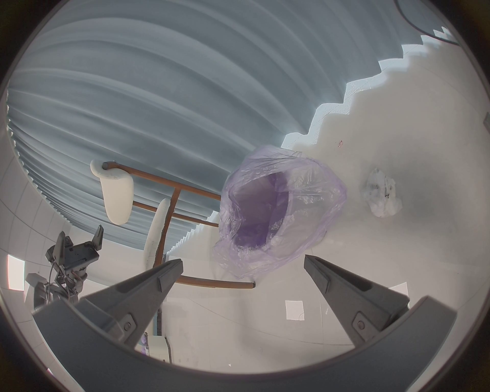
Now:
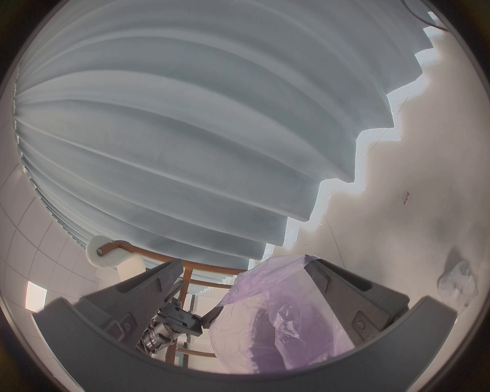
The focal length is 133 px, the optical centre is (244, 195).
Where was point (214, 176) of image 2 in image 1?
[212, 112]
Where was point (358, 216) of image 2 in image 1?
[308, 157]
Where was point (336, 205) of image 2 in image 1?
[294, 151]
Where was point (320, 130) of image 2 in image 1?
[288, 95]
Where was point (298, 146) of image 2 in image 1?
[272, 101]
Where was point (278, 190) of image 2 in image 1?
[254, 131]
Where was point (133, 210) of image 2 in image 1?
[129, 143]
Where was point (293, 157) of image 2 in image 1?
[268, 110]
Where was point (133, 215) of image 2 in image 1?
[128, 147]
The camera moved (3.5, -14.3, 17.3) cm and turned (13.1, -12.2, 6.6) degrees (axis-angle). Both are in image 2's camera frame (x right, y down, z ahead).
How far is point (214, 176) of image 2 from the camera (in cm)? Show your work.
Same point in image 1: (212, 112)
Lens distortion: too large to triangulate
Estimated depth ≈ 35.6 cm
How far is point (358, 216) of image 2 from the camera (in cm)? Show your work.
Same point in image 1: (308, 157)
Lens distortion: too large to triangulate
Estimated depth ≈ 30.6 cm
